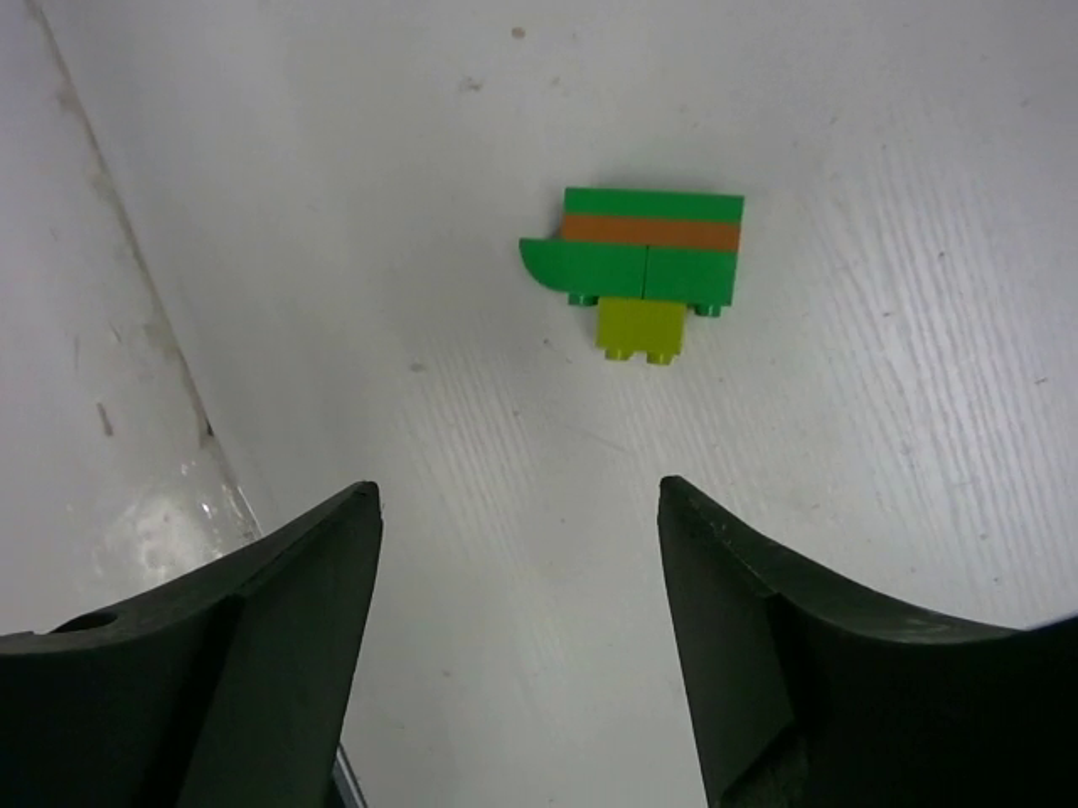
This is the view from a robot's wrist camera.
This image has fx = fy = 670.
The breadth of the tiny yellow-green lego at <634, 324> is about 18 mm.
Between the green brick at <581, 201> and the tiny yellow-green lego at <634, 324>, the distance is 48 mm.
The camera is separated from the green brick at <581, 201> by 239 mm.
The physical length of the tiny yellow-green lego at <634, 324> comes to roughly 31 mm.
